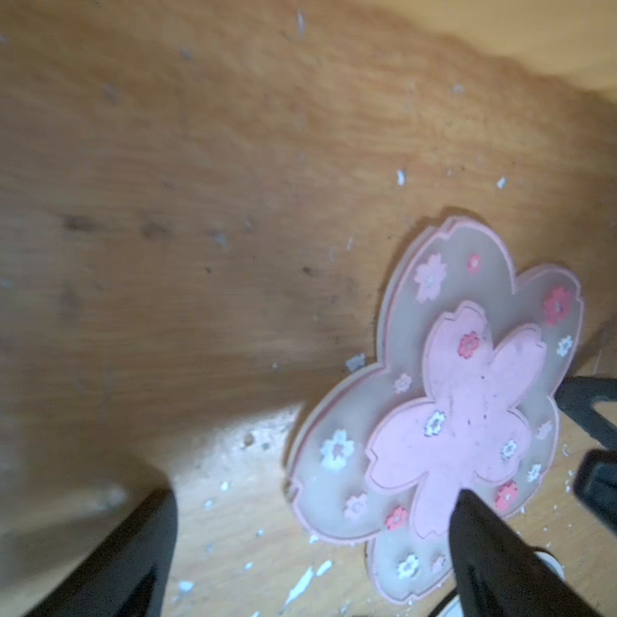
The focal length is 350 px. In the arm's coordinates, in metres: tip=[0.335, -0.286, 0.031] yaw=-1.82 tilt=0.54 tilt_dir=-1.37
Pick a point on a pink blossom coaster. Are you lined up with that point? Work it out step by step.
Pink blossom coaster: at (435, 422)
Spot straight below the gripper: (274, 468)
Error right in the image ≈ 0.067 m
Error up in the image ≈ -0.003 m
Image right, in the arm's axes = (cos(yaw), sin(yaw)) = (cos(-1.82), sin(-1.82)) = (-0.247, -0.969)
Image up, in the arm's axes = (-sin(yaw), cos(yaw)) = (0.969, -0.247)
Move = error right · image right + error up · image up = 0.067 · (-0.247, -0.969) + (-0.003) · (0.969, -0.247) = (-0.019, -0.064) m
Target = tip + move = (0.335, -0.286) + (-0.019, -0.064) = (0.316, -0.350) m
Distance to move = √((-0.019)² + (-0.064)²) = 0.067 m
Lined up (within 0.02 m)? 0.067 ≥ 0.02, so no
